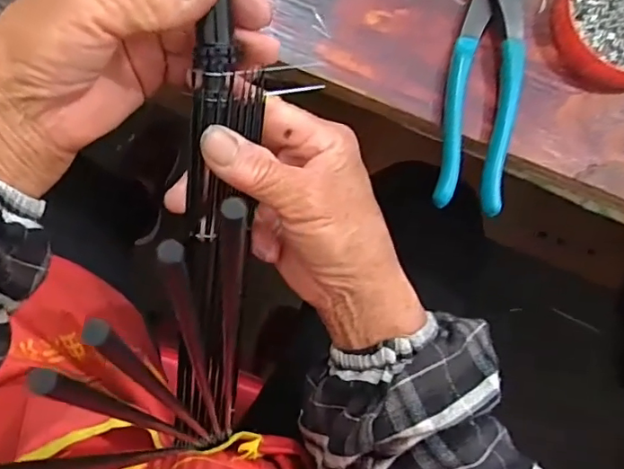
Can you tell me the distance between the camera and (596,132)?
1.142 ft

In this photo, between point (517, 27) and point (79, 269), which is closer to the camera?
point (517, 27)

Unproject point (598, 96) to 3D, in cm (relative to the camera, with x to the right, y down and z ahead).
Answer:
(17.1, -8.2, 35.2)

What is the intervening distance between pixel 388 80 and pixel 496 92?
64mm

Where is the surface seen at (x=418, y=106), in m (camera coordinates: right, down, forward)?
(0.062, -0.075, 0.332)

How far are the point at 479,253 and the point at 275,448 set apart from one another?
0.259 m

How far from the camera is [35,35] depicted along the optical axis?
0.211m

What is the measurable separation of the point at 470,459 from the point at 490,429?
2.5cm

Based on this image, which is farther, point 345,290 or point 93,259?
point 93,259

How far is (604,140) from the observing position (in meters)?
0.348

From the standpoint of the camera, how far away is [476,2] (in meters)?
0.344

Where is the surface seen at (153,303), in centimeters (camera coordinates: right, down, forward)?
(-21.5, 9.2, 68.6)

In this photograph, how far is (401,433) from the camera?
0.845ft

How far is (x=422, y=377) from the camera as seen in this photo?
0.845ft

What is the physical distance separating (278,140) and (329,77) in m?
0.077

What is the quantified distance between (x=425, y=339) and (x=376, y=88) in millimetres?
152

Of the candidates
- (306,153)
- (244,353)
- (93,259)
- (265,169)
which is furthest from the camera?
(244,353)

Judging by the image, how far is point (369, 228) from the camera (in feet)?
0.874

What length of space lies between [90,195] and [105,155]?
0.051 m

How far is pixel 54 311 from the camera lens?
0.400 m

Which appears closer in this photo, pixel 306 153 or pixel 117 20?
pixel 117 20

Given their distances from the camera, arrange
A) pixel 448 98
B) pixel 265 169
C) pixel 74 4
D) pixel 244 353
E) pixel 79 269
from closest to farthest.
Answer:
pixel 74 4, pixel 265 169, pixel 448 98, pixel 79 269, pixel 244 353

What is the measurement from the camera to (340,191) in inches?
10.39
